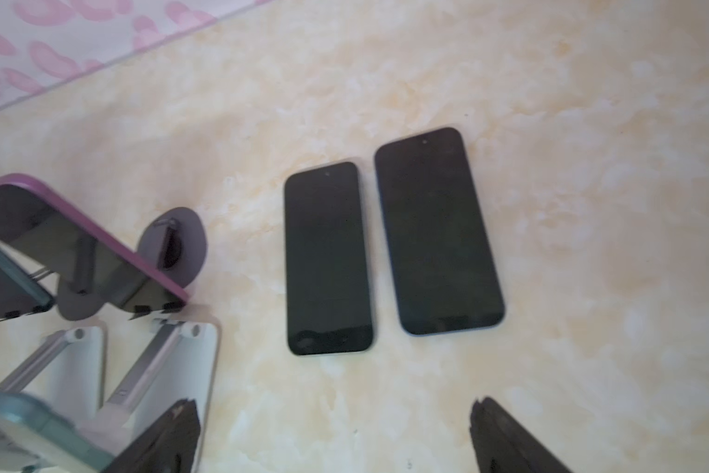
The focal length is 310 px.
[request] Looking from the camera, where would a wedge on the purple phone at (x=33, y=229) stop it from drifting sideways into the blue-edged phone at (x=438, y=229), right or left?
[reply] right
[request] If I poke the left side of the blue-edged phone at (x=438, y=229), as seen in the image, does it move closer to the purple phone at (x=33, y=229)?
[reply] no
